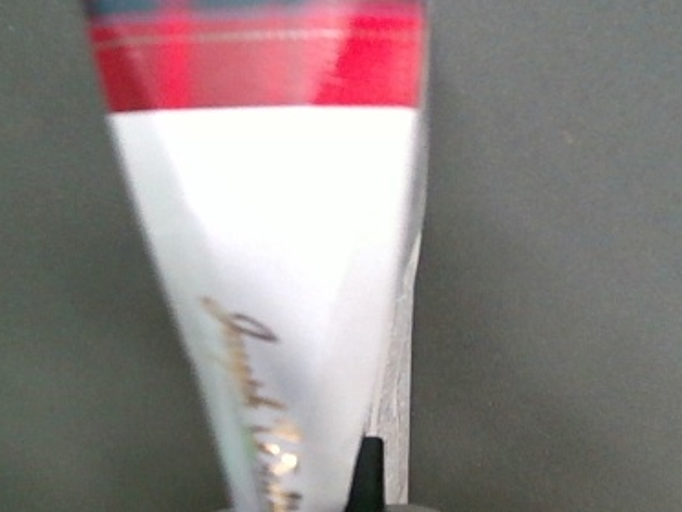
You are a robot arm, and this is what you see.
### Estimate the real-world distance between pixel (x=319, y=138) and pixel (x=384, y=216). Measure in millimetres.
around 19 mm

### Estimate the real-world distance between pixel (x=262, y=66) and pixel (x=430, y=178). Measure in millimetres.
around 80 mm

### Estimate the real-world distance between pixel (x=668, y=428) and pixel (x=392, y=224). Measure in millimetres.
around 124 mm

### Checking: how far is pixel (x=384, y=216) from my camera right now (millimetres)?
around 125 mm

### distance from camera to pixel (x=668, y=428) (millimetres)?
around 199 mm

### Can you tell how far pixel (x=319, y=138) is from the camera (millimetres)?
around 117 mm

